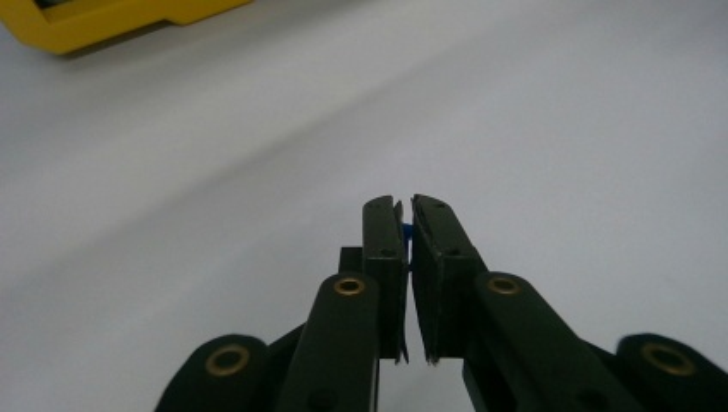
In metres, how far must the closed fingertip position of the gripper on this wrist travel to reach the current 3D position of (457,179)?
0.075

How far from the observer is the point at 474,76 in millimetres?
215

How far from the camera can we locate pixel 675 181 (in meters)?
0.181

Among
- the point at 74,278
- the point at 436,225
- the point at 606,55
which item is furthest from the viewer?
the point at 606,55

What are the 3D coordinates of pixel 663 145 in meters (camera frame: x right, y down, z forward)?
(0.156, -0.032, 0.193)

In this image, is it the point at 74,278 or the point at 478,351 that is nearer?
the point at 478,351

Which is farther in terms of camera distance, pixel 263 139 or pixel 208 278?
pixel 263 139

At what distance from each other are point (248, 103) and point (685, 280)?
218 mm

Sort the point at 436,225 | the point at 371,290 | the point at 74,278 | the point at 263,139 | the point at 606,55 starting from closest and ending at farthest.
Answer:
the point at 371,290
the point at 436,225
the point at 74,278
the point at 263,139
the point at 606,55

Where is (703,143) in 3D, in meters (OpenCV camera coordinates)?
(0.177, -0.033, 0.194)

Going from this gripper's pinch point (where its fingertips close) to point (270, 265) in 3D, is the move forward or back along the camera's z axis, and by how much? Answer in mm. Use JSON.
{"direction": "forward", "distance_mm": 38}

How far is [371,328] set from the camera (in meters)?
0.062

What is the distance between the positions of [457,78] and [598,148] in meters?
0.083

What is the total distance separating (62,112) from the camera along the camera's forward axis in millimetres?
189

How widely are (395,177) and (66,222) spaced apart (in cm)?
14.5

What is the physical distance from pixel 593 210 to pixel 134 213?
0.674 feet

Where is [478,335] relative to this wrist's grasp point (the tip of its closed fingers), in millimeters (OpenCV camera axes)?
(13, 18, -40)

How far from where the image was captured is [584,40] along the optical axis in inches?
9.36

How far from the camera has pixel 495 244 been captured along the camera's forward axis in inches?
6.30

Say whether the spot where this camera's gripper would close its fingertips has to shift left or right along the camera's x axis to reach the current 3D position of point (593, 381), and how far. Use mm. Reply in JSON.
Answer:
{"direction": "right", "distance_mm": 21}

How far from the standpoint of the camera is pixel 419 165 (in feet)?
0.591

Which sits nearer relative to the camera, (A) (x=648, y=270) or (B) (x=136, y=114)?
(A) (x=648, y=270)

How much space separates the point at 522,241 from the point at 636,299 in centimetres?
4.9

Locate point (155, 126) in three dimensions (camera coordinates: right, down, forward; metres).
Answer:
(-0.106, -0.040, 0.187)

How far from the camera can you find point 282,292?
14.6 cm

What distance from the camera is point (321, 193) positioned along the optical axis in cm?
17.0

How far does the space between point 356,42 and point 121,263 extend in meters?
0.173
